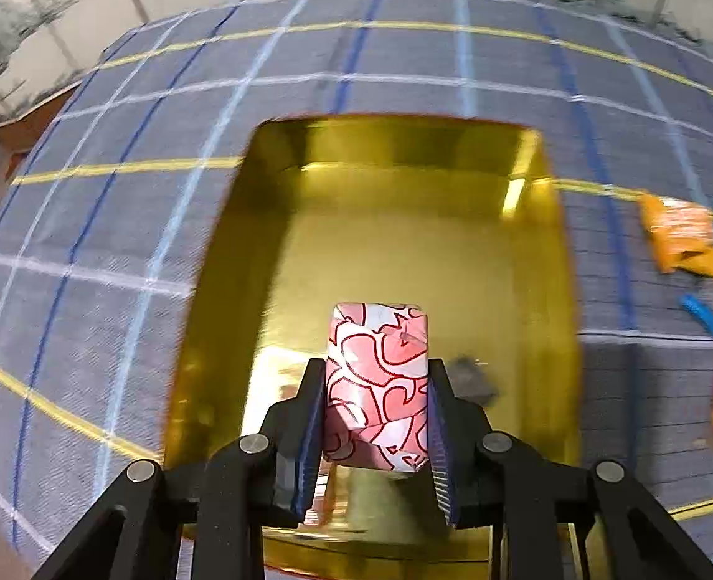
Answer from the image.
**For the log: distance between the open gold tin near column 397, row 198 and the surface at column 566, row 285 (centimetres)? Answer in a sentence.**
The Euclidean distance from the open gold tin near column 397, row 198 to the surface at column 566, row 285 measures 12.2 centimeters.

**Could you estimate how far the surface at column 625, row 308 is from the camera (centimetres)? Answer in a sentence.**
Seen from the camera, the surface at column 625, row 308 lies at a depth of 19.1 centimeters.

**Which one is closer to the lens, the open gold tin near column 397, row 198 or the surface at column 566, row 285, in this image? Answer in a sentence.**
For the open gold tin near column 397, row 198 versus the surface at column 566, row 285, closer to the camera is the surface at column 566, row 285.

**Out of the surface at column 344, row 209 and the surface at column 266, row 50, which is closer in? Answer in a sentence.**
The surface at column 344, row 209 and the surface at column 266, row 50 differ in depth, and the closer of them is the surface at column 344, row 209.

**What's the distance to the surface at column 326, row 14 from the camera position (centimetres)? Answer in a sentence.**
From the lens, the surface at column 326, row 14 is about 37.1 centimeters away.

